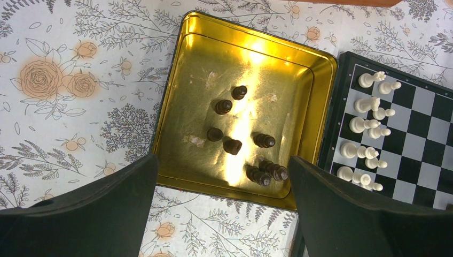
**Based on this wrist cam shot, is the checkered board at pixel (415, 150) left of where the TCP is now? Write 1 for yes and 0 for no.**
0

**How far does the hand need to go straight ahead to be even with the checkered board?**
9.3 centimetres

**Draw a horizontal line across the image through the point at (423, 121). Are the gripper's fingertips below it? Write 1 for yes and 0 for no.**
1

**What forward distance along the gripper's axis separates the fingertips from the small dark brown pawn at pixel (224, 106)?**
9.4 centimetres

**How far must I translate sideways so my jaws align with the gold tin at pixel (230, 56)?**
right: 0.5 centimetres

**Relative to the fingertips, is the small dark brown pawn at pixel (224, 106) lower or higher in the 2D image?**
higher

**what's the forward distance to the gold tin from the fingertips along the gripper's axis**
16.1 centimetres

